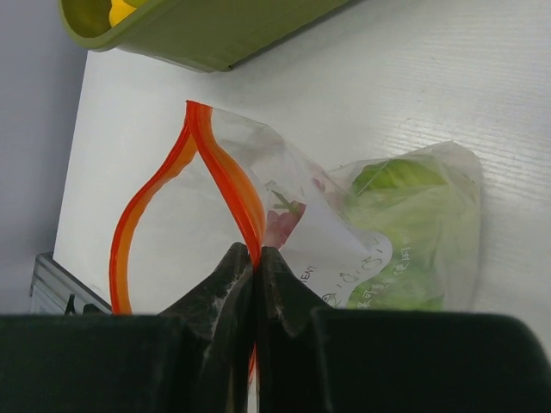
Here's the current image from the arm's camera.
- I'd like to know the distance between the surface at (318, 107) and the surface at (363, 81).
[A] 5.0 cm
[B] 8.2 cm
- [A] 5.0 cm
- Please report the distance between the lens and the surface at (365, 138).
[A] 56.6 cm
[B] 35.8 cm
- [B] 35.8 cm
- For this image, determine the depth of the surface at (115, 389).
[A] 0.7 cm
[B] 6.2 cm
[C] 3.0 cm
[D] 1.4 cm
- [C] 3.0 cm
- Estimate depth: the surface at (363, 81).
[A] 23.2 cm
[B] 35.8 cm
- [B] 35.8 cm
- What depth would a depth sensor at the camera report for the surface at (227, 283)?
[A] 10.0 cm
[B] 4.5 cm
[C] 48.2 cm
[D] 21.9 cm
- [A] 10.0 cm
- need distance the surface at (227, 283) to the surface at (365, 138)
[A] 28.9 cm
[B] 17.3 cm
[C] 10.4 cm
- [A] 28.9 cm
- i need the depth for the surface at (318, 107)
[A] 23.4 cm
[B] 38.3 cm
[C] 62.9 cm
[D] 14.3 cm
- [B] 38.3 cm
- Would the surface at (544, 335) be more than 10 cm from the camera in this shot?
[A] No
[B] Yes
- [B] Yes
